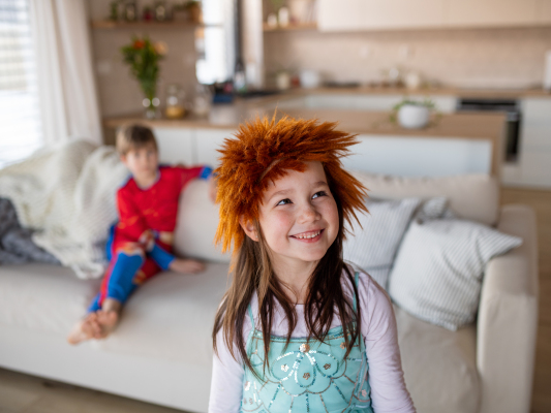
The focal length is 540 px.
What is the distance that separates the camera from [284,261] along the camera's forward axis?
1.09m

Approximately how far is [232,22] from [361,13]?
147 cm

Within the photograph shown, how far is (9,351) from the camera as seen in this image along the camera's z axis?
2217 millimetres

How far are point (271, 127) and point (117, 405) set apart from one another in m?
1.52

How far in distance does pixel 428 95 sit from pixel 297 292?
4426 millimetres

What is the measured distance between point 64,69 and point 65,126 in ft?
1.22

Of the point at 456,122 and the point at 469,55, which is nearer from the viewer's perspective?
the point at 456,122

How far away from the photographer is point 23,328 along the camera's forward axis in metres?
2.14

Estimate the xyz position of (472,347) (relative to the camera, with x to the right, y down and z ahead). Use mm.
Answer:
(609, 435, 1659)

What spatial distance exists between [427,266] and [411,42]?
14.8 ft

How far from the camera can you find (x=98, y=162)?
261 centimetres

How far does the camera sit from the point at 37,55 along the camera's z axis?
3.46 m

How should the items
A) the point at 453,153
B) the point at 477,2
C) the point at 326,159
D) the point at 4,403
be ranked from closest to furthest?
1. the point at 326,159
2. the point at 4,403
3. the point at 453,153
4. the point at 477,2

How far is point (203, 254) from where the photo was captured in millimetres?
2358

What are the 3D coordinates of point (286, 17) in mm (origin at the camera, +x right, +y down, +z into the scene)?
(127, -2110, 6007)

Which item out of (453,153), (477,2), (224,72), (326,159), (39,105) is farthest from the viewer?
(224,72)

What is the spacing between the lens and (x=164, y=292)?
200cm

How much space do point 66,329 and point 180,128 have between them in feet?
6.18

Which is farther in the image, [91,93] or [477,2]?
[477,2]

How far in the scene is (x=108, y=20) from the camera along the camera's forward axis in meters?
3.94

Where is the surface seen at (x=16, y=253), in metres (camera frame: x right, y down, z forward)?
(-1.15, 0.21, 2.40)

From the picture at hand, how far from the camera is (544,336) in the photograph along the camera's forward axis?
248cm

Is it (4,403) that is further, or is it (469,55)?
(469,55)
